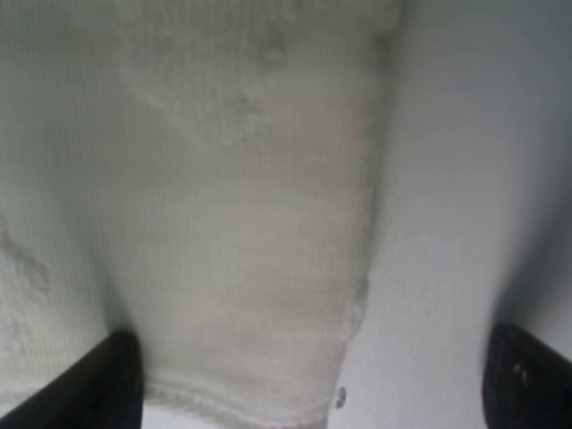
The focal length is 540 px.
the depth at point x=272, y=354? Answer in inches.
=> 4.7 in
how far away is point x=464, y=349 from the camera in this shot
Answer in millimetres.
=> 120 mm
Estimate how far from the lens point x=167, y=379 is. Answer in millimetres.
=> 125 mm
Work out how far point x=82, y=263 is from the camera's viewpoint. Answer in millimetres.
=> 112 mm
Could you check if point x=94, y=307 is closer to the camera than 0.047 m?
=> No
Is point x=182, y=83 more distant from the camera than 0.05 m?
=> Yes
